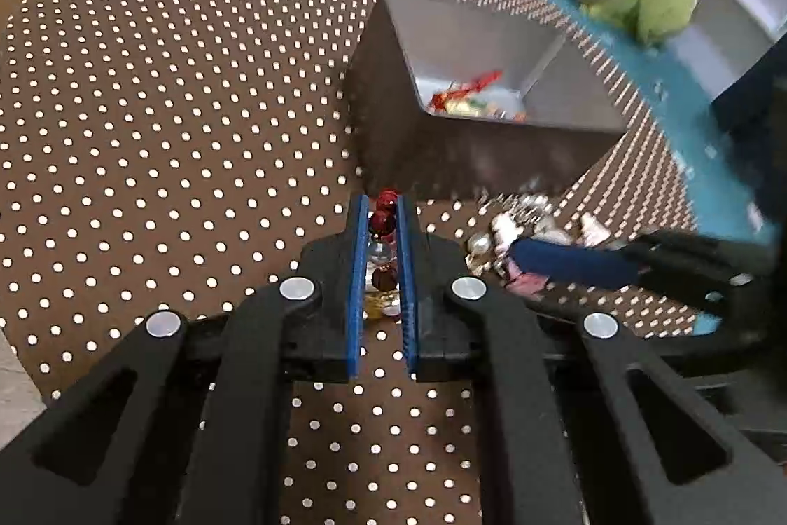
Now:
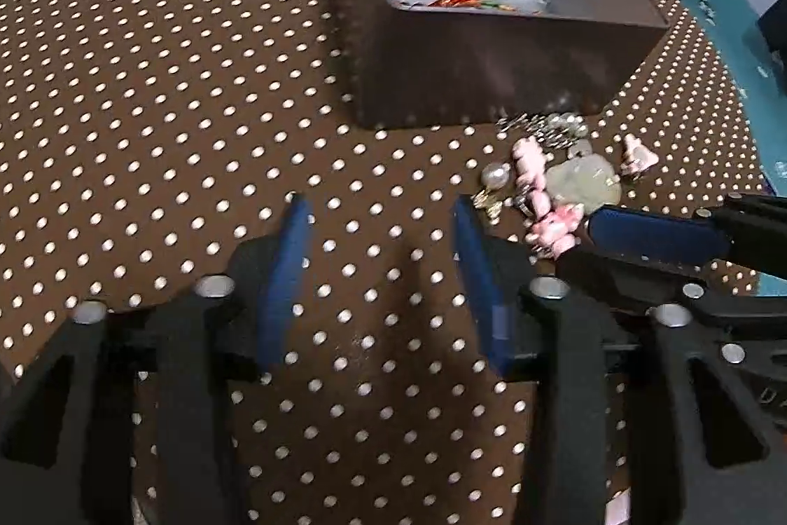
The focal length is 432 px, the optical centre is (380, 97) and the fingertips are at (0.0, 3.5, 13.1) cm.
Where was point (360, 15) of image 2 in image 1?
[371, 100]
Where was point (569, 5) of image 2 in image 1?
[545, 107]
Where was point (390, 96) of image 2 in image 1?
[397, 174]
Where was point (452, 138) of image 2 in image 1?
[443, 211]
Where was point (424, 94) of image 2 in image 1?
[424, 174]
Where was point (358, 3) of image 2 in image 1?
[368, 89]
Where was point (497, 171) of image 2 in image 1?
[479, 241]
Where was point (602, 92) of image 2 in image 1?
[566, 177]
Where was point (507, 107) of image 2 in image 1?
[488, 187]
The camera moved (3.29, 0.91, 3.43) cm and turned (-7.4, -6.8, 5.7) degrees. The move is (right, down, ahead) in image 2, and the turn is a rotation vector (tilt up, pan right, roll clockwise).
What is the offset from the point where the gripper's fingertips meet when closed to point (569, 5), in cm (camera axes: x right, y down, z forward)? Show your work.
In image 1: (545, 107)
Lens distortion: too large to triangulate
Depth ≈ 24.5 cm
Right of the camera ≈ 11.8 cm
Down from the camera ≈ -5.7 cm
Offset = (right, down, depth) − fingertips = (11.8, -5.7, 24.5) − (0.0, 3.5, 13.1) = (11.8, -9.2, 11.4) cm
Would closing now pinch that exact spot? no
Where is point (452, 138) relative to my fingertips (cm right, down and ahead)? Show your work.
In image 1: (443, 211)
Lens distortion: small
Corrected for the turn = (443, 211) rotated by (7.4, 6.8, -5.7) degrees = (503, 146)
Parallax in x = 503 − 452 = 51 px
Pixels from centre = 503 − 380 = 123 px
Depth = (focal length × move right − pixels from centre × move ahead) ÷ parallax = (432 × 3.29 − 123 × 3.43) ÷ 51 = (1421.28 − 421.89) ÷ 51 = 999.39 ÷ 51 = 19.6 cm
Right of the camera = (x − centre x) × depth ÷ focal length = (452 − 380) × 19.6 ÷ 432 = 3.3 cm
Down from the camera = (y − centre y) × depth ÷ focal length = (138 − 97) × 19.6 ÷ 432 = 1.9 cm
Offset = (right, down, depth) − fingertips = (3.3, 1.9, 19.6) − (0.0, 3.5, 13.1) = (3.3, -1.6, 6.5) cm
Would closing now pinch that exact spot? no
